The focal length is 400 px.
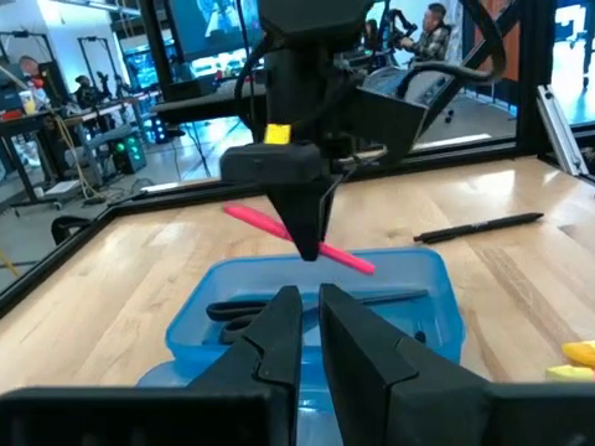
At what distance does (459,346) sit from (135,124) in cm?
490.1

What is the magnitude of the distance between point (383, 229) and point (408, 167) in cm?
22.9

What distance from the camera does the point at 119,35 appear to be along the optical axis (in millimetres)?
4498

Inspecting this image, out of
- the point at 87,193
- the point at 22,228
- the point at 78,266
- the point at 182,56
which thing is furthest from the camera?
the point at 87,193

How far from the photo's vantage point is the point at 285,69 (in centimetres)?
27.2

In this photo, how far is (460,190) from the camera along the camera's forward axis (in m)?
0.585

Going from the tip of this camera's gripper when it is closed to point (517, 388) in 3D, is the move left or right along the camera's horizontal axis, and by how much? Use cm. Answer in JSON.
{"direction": "right", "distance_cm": 1.8}

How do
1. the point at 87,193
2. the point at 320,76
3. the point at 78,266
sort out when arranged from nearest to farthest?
the point at 320,76, the point at 78,266, the point at 87,193

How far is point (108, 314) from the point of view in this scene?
419mm

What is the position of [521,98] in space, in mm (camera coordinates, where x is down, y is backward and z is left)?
(-189, -634, -339)

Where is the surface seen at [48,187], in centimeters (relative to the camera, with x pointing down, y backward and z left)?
(-37.3, -403.1, 262.2)

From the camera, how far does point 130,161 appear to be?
4.348 metres

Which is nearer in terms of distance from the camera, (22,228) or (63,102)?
(22,228)

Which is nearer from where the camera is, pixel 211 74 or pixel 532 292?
pixel 532 292

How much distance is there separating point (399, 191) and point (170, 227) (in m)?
0.362

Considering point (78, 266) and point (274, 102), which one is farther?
point (78, 266)

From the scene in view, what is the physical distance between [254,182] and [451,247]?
28.5 cm

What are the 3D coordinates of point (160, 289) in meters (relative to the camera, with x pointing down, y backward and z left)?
(0.077, -0.452, 0.158)

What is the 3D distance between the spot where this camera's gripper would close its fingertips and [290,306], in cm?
2.1

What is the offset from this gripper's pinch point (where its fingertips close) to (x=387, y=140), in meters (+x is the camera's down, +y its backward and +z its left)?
(-0.077, -0.172, -0.060)

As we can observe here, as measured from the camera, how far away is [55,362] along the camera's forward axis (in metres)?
0.354

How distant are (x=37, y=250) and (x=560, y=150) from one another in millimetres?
3370

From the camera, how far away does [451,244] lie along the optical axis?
0.447 metres

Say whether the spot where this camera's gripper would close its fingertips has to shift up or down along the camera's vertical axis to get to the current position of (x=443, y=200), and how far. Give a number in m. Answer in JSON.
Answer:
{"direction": "up", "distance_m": 0.051}

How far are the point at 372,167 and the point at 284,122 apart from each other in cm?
43.3

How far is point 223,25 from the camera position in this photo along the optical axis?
1.106 metres

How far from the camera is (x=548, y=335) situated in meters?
0.303
